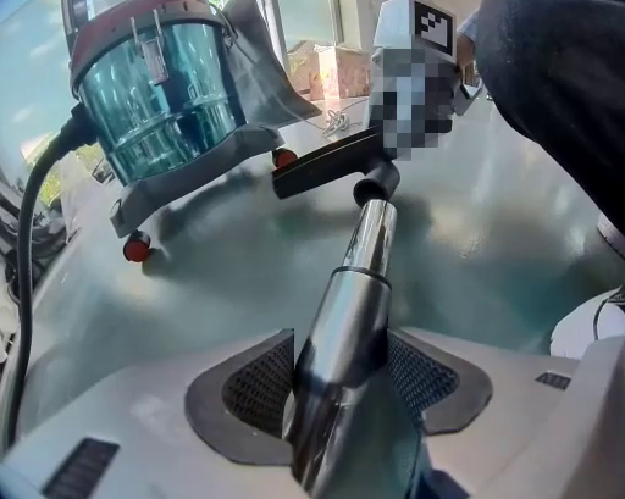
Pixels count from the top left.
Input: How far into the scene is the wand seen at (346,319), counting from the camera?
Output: In this image, the depth of the wand seen at (346,319) is roughly 9.1 cm.
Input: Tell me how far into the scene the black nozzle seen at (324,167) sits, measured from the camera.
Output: The camera sees the black nozzle seen at (324,167) at a depth of 21.6 cm.
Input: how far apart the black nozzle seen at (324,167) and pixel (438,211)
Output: The estimated distance from pixel (438,211) to the black nozzle seen at (324,167) is 16.7 cm.
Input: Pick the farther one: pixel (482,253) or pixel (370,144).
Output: From the camera's viewpoint, the farther of pixel (482,253) and pixel (370,144) is pixel (370,144).
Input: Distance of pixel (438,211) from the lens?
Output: Relative to the camera, pixel (438,211) sits at a depth of 21.4 cm.
